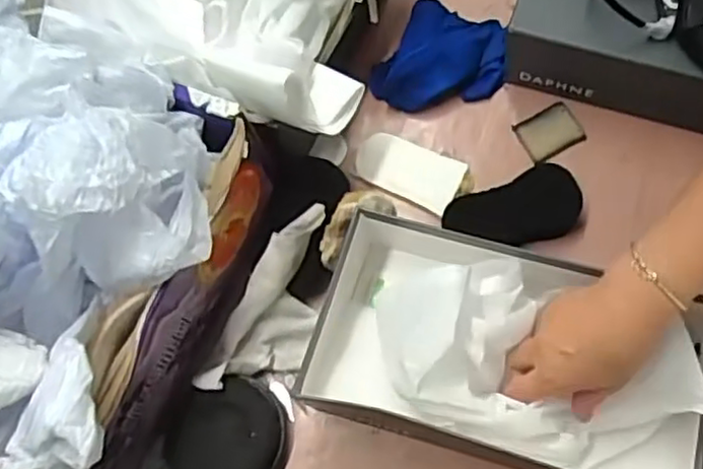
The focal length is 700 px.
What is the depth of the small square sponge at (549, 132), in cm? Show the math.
Edge pixels: (522, 147), (576, 117)
Physical size ≈ 6.0 cm
Size in the image = √((576 - 522)² + (147 - 117)²) = 62 px
Distance from the camera = focal length × physical size / size in the image = 700 × 6.0 / 62 = 67.7 cm
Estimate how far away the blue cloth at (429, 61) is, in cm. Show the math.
Edge pixels: (372, 69), (505, 68)
Physical size ≈ 13.4 cm
Size in the image = √((505 - 372)² + (69 - 68)²) = 133 px
Distance from the camera = focal length × physical size / size in the image = 700 × 13.4 / 133 = 70.5 cm
